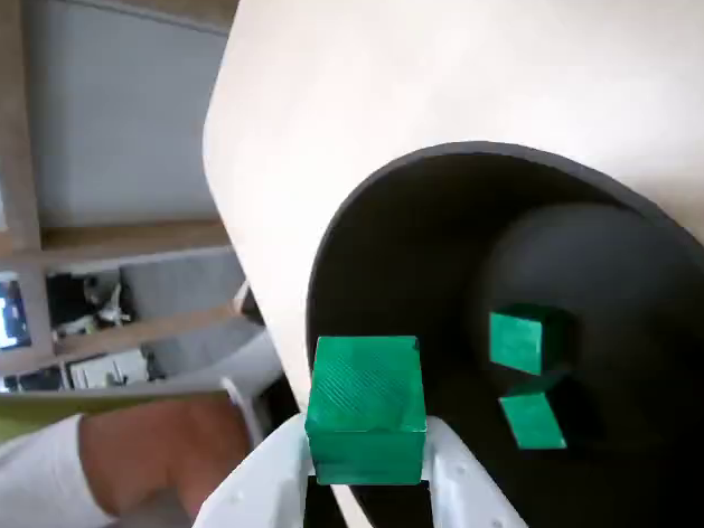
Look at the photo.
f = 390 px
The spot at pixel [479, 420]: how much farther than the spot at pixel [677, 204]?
3.9cm
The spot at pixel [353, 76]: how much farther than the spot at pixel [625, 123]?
8.8cm
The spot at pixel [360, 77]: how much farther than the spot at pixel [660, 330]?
9.4cm
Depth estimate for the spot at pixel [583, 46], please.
16.8cm
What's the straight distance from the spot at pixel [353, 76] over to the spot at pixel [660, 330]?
20.5cm
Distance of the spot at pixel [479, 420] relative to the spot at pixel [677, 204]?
11.9cm
